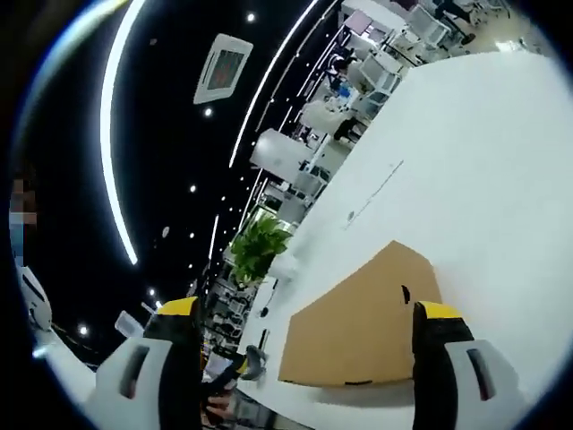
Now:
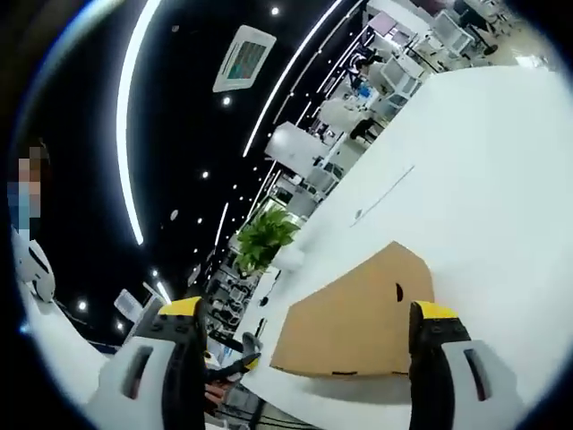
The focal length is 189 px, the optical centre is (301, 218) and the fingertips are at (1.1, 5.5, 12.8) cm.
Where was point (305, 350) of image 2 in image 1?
[312, 361]
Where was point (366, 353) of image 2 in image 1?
[372, 358]
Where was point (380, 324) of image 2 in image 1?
[386, 328]
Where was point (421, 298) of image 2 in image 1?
[425, 299]
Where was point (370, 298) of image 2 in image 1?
[374, 303]
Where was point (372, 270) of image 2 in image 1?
[375, 271]
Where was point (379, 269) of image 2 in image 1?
[381, 270]
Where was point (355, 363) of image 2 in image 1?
[362, 369]
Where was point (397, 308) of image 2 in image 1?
[403, 310]
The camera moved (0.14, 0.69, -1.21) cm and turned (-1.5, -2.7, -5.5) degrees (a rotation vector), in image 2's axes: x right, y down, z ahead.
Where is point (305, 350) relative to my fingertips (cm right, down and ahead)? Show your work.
Match in image 1: (312, 361)
Lens distortion: too large to triangulate
Depth ≈ 22.7 cm
Right of the camera ≈ 0.6 cm
Down from the camera ≈ 19.2 cm
Offset = (right, down, depth) − fingertips = (0.6, 19.2, 22.7) − (1.1, 5.5, 12.8) = (-0.5, 13.7, 9.9) cm
Would the fingertips close on that exact spot? no
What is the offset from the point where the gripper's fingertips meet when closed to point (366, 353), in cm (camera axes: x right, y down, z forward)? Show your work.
Match in image 1: (372, 358)
Lens distortion: too large to triangulate
Depth ≈ 13.5 cm
Right of the camera ≈ 6.0 cm
Down from the camera ≈ 12.5 cm
Offset = (right, down, depth) − fingertips = (6.0, 12.5, 13.5) − (1.1, 5.5, 12.8) = (4.9, 7.0, 0.7) cm
Would the fingertips close on that exact spot? no
